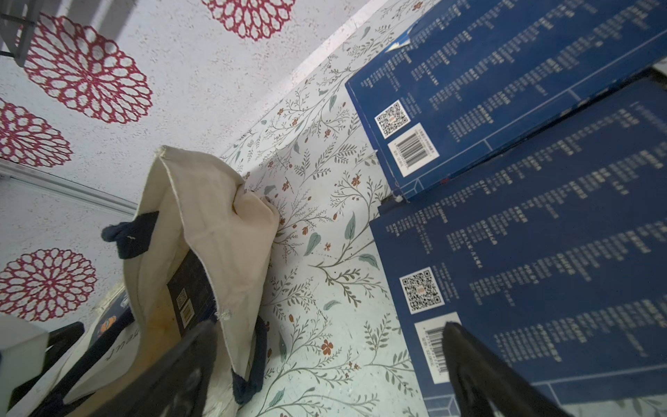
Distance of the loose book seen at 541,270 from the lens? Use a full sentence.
Relative to the camera, the loose book seen at 541,270 sits at a depth of 13.2 cm.
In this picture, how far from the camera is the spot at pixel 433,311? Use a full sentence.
The camera sees the spot at pixel 433,311 at a depth of 15.8 cm.
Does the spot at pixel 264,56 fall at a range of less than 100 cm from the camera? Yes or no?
Yes
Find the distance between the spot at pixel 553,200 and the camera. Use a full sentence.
Relative to the camera, the spot at pixel 553,200 sits at a depth of 14.0 cm.
